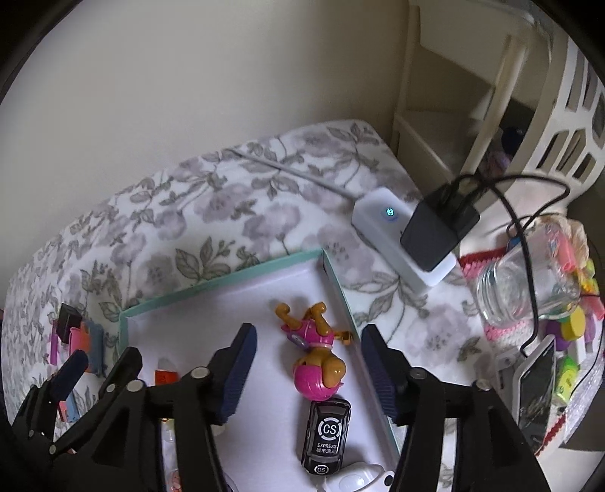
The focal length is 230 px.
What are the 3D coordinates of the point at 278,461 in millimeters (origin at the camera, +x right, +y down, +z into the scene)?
(-25, 172, 151)

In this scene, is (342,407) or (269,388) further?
(269,388)

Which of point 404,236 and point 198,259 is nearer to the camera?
point 404,236

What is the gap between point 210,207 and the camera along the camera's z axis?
0.273 metres

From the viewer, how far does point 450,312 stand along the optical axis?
20.1 centimetres

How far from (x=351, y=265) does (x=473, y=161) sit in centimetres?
21.3

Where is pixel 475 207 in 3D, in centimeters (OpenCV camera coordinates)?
(17.5, -6.1, 18.9)

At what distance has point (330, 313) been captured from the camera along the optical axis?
0.209 meters

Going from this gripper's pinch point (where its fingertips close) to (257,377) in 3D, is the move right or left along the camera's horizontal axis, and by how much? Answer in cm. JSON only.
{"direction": "left", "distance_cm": 4.5}

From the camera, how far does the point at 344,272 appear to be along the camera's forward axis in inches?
8.99

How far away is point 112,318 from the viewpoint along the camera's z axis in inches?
8.64

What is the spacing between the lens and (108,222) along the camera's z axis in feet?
0.952

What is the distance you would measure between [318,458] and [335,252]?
0.193m

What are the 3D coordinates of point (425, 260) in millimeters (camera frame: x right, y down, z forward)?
(101, -5, 180)

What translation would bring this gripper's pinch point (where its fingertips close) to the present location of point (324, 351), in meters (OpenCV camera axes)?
(0.013, 0.028, 0.038)

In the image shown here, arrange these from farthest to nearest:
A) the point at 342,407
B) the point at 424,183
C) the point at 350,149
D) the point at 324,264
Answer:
the point at 424,183
the point at 350,149
the point at 324,264
the point at 342,407

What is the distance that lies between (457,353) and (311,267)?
0.566ft

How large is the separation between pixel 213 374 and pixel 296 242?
0.605 ft

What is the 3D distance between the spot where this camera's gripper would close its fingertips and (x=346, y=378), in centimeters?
8.7

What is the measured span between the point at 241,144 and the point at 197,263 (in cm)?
21.4

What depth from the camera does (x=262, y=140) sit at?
1.086 feet

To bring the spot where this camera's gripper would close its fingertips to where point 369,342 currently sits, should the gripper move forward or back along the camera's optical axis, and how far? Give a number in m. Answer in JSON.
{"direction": "back", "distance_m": 0.039}

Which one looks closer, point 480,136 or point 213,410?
point 213,410

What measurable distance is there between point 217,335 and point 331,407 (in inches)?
4.83

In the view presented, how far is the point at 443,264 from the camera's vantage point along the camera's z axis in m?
0.193

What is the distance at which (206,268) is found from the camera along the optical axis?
24.0cm

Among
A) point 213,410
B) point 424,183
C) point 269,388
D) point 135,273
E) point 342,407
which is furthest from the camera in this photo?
point 424,183
